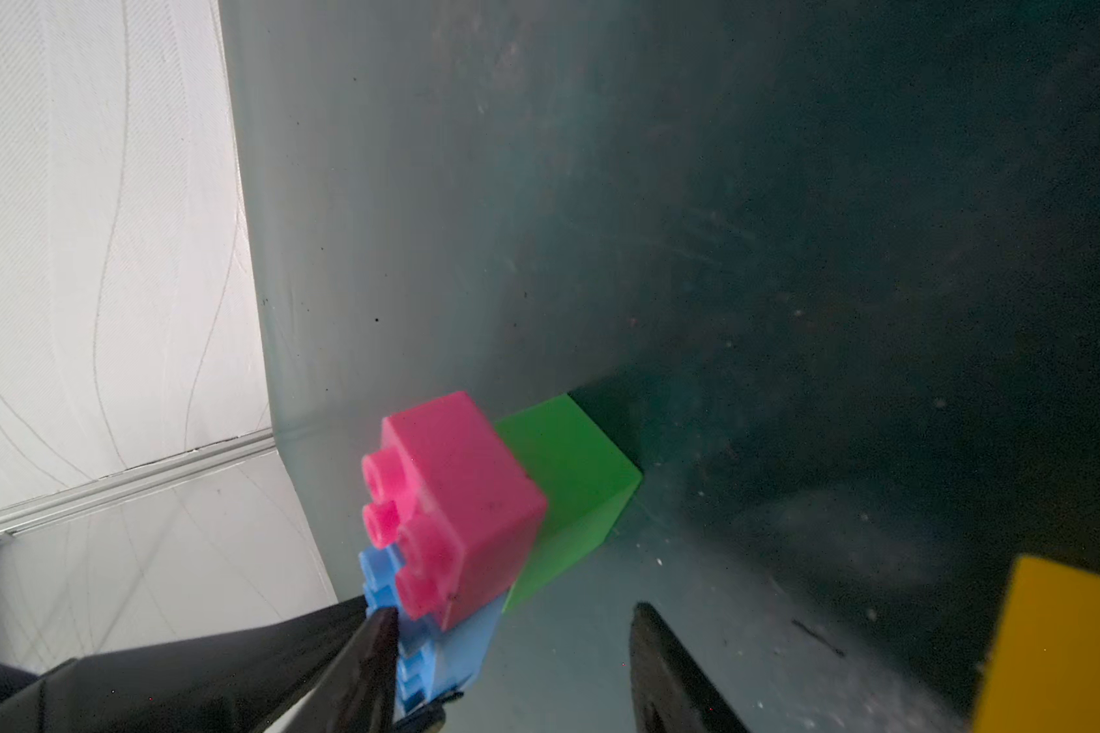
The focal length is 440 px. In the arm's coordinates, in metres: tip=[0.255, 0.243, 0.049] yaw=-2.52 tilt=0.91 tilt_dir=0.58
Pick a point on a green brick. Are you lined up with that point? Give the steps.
Green brick: at (573, 487)
Spot straight below the gripper: (635, 538)
Gap right in the image: about -0.008 m
Gap up in the image: about 0.019 m
Image right, in the arm's axes = (cos(yaw), sin(yaw)) = (cos(-2.52), sin(-2.52)) = (-0.813, -0.582)
Image up, in the arm's axes = (-sin(yaw), cos(yaw)) = (0.582, -0.813)
Move = gap right * image right + gap up * image up = -0.008 * (-0.813, -0.582) + 0.019 * (0.582, -0.813) = (0.018, -0.011) m
Target = tip + move = (0.255, 0.243) + (0.018, -0.011) = (0.273, 0.232) m
Distance to move = sqrt(0.018^2 + (-0.011)^2) = 0.021 m
Lined up (within 0.02 m)? 0.021 >= 0.02, so no
